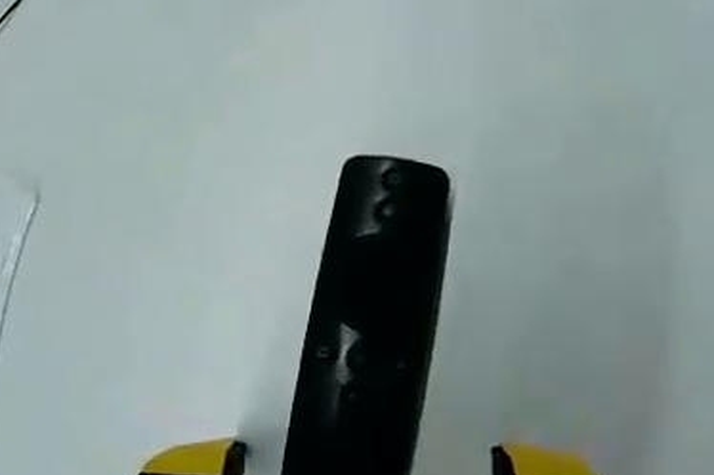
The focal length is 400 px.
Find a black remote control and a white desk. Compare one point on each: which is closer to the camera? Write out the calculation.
Black remote control: pixel (361, 372), depth ≈ 11.5 cm
White desk: pixel (638, 214), depth ≈ 14.2 cm
Comparison: 11.5 < 14.2
Closer to the camera: black remote control
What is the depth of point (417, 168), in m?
0.132
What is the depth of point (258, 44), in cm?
16.7
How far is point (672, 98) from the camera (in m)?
0.160
